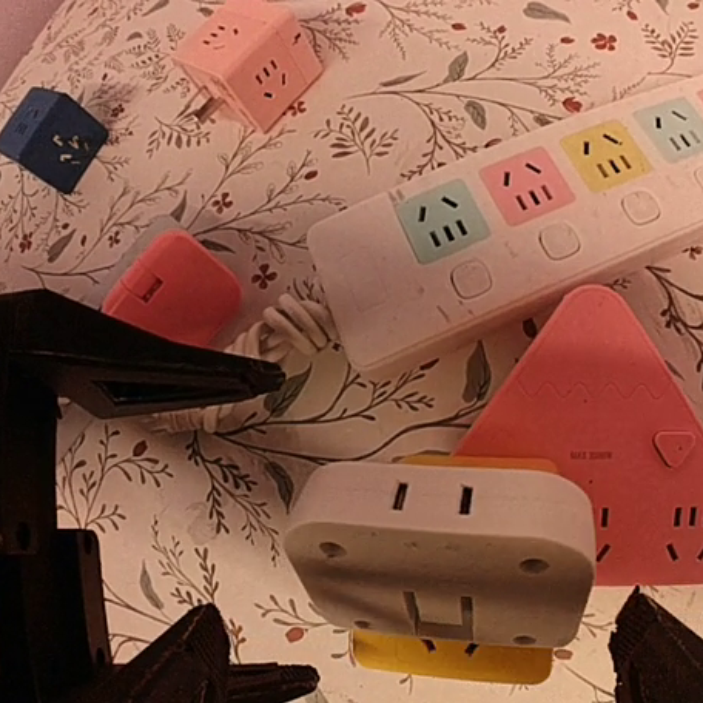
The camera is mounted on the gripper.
From the camera's view, which side of the blue plug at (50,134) should I push, left or right, to slide it toward the white adapter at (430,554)?
A) left B) right
Answer: A
To shift a zoomed-in viewing window from the white adapter over to the blue plug, would the window move left or right?
A) left B) right
Answer: A
With a depth crop keeping only points farther than some threshold, which of the white adapter or the blue plug could be kept while the other is removed?
A) the blue plug B) the white adapter
Answer: A
If an editor dragged the two together until they overlapped, respecting occlusion by depth, which of the blue plug or the white adapter would get covered?
A) the blue plug B) the white adapter
Answer: A
